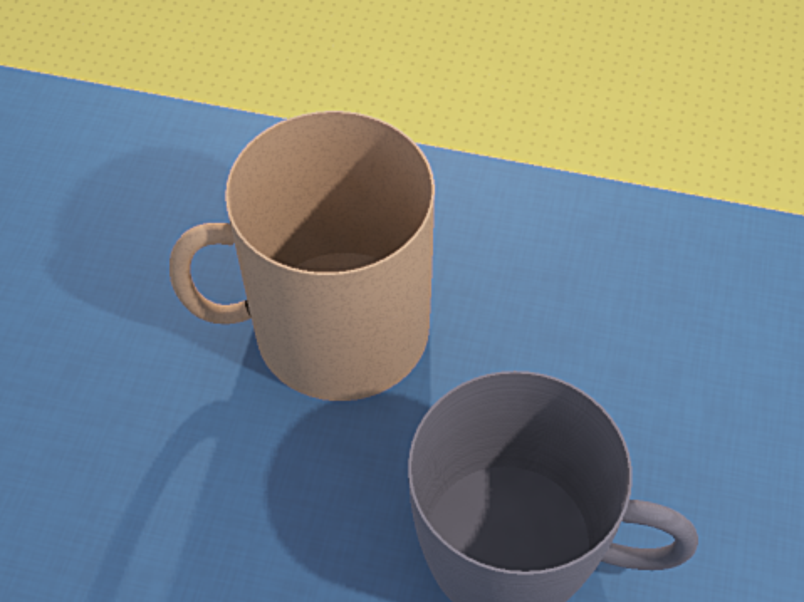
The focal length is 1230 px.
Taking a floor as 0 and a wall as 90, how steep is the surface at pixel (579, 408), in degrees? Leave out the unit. 88
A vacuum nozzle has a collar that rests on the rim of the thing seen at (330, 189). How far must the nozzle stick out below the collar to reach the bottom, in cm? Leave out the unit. 11
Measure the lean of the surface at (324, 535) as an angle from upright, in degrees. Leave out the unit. 90
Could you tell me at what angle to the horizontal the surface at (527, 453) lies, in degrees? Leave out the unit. 81
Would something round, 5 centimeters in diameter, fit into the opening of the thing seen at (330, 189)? yes
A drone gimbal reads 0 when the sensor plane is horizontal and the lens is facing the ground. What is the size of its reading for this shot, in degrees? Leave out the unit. 33
